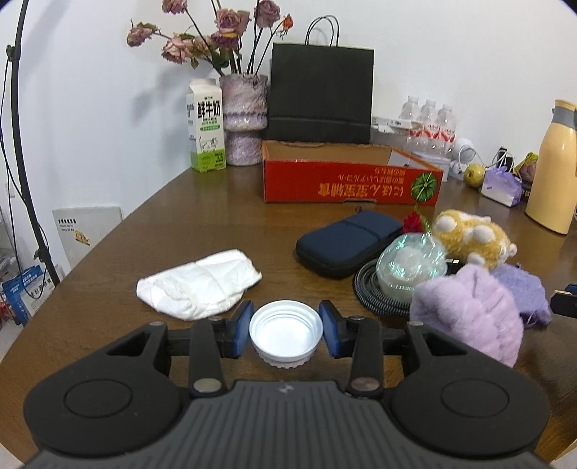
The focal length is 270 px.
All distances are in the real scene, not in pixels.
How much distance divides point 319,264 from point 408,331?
0.547ft

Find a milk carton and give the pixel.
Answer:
(206, 126)

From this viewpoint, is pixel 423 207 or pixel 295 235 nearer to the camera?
pixel 295 235

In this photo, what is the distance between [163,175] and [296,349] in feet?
2.770

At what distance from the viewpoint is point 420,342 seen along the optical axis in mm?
81

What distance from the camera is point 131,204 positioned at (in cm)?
85.5

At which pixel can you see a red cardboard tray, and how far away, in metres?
[352, 180], 0.428 metres

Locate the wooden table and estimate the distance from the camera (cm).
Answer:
(216, 216), 39.4 cm

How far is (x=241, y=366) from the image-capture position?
17.0 centimetres

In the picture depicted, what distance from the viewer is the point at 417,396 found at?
0.051 m

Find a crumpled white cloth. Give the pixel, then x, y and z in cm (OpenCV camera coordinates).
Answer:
(199, 283), at (-7.9, 3.9, 23.2)

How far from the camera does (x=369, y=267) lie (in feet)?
0.867

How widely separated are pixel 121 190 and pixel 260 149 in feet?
1.814

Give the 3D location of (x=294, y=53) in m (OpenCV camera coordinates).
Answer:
(0.016, -0.457, 0.547)

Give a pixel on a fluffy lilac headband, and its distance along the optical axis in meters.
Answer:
(469, 314), 0.124 meters

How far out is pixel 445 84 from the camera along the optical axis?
0.638m

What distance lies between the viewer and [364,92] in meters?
0.575

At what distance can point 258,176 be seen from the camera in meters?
0.583

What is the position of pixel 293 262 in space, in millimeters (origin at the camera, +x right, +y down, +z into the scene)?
(6, 23, 291)

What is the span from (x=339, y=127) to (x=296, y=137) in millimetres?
111

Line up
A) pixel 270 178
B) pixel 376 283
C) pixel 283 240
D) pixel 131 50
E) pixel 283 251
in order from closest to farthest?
1. pixel 376 283
2. pixel 283 251
3. pixel 283 240
4. pixel 270 178
5. pixel 131 50

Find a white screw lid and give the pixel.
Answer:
[286, 334]

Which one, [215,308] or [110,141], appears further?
[110,141]
